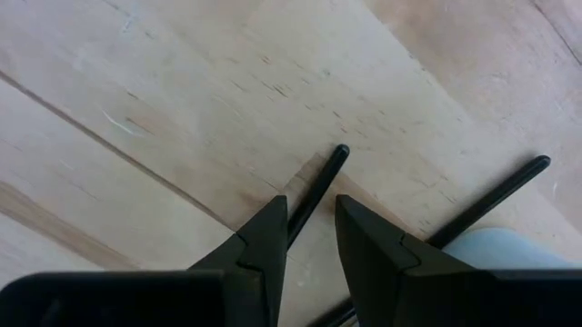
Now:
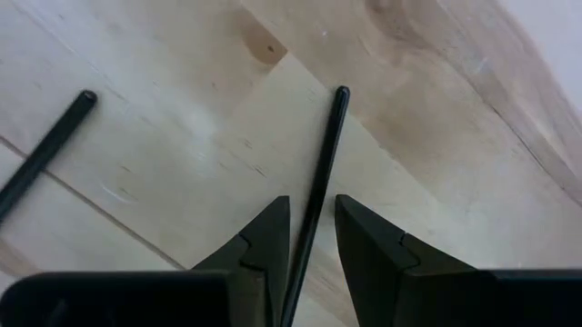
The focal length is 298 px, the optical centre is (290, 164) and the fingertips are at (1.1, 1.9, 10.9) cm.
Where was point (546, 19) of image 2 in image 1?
out of view
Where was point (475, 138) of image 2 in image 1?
[512, 41]
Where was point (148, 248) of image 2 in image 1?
[162, 184]
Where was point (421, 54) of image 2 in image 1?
out of view
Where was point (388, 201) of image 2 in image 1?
[418, 118]
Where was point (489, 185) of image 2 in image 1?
[527, 97]
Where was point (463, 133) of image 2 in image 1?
[499, 36]
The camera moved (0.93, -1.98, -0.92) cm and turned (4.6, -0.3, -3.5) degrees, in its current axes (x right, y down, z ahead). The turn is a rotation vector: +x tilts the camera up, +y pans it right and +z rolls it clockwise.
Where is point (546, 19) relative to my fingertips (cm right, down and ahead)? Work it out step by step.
Same point in image 1: out of view, so can't triangulate
Depth ≈ 10.7 cm
Right of the camera = (x − centre x) × depth / focal length = (546 − 290) × 10.7 / 298 = 9.2 cm
Down from the camera = (y − centre y) × depth / focal length = (19 − 164) × 10.7 / 298 = -5.2 cm
Offset = (right, down, depth) − fingertips = (9.2, -5.2, 10.7) − (1.1, 1.9, 10.9) = (8.1, -7.1, -0.2) cm
If I closed now, would that point be between the fingertips? no
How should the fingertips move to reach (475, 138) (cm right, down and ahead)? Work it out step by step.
Same point in image 1: (512, 41)
Lens distortion: small
Corrected for the turn = (512, 41) rotated by (-4.6, 0.3, 3.5) degrees = (515, 81)
Parallax in y = 81 − 138 = -57 px
Pixels from centre = 81 − 164 = -83 px
Depth = (focal length × move down − pixels from centre × move ahead) / parallax = (298 × (-1.98) − (-83) × (-0.92)) / (-57) = (-590.04 − 76.36) / (-57) = -666.4 / (-57) = 11.7 cm
Right of the camera = (x − centre x) × depth / focal length = (475 − 290) × 11.7 / 298 = 7.3 cm
Down from the camera = (y − centre y) × depth / focal length = (138 − 164) × 11.7 / 298 = -1.0 cm
Offset = (right, down, depth) − fingertips = (7.3, -1.0, 11.7) − (1.1, 1.9, 10.9) = (6.2, -2.9, 0.8) cm
If I closed now, would that point be between the fingertips? no
